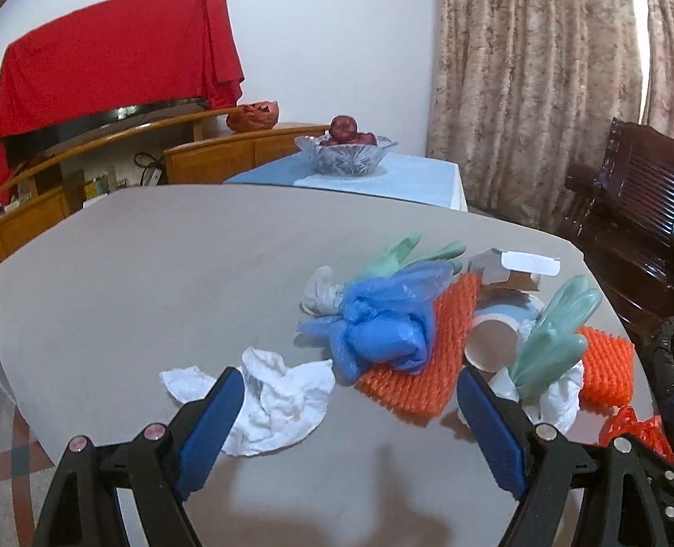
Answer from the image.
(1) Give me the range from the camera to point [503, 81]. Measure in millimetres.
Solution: 1611 mm
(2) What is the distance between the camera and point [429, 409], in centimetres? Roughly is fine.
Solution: 17 cm
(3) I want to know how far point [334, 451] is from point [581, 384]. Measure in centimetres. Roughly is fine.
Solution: 17 cm
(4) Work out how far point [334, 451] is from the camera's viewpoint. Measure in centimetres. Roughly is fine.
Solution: 17 cm
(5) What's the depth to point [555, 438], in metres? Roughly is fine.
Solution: 0.06 m
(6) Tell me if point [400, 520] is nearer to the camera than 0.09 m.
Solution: No
